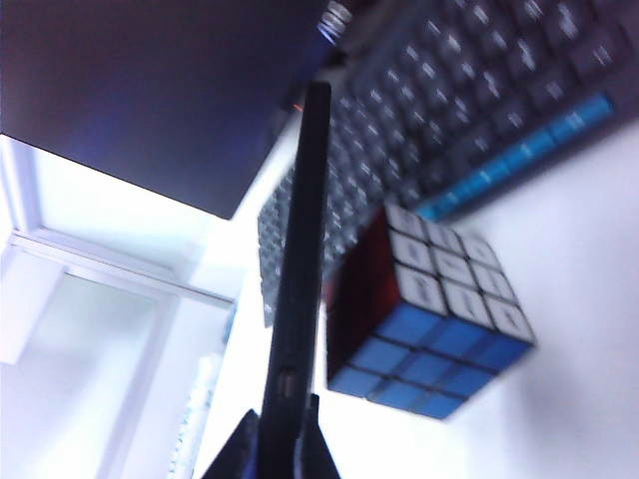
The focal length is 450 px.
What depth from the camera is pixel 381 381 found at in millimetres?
182

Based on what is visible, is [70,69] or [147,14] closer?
[147,14]

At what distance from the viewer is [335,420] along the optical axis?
295mm

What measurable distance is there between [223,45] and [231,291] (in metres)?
0.63

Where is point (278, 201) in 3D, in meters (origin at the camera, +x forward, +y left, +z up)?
(0.451, 0.047, 0.037)

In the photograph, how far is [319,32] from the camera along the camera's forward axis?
27.5cm

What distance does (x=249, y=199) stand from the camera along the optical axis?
1.951 ft

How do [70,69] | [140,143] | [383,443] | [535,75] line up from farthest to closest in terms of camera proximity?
1. [140,143]
2. [70,69]
3. [383,443]
4. [535,75]

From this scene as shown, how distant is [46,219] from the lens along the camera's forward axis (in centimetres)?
76.9

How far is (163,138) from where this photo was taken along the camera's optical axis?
38.7cm

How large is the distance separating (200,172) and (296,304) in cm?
33.3

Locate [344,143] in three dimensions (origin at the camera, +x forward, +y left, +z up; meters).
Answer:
(0.319, -0.014, 0.067)

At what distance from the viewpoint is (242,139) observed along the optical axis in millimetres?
372

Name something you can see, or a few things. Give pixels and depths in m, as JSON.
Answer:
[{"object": "phone", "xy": [299, 268], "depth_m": 0.119}]

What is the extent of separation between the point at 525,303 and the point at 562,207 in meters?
0.04

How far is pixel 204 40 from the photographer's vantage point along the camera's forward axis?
29.4 centimetres

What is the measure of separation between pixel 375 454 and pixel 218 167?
274mm

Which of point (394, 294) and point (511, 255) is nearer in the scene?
point (394, 294)
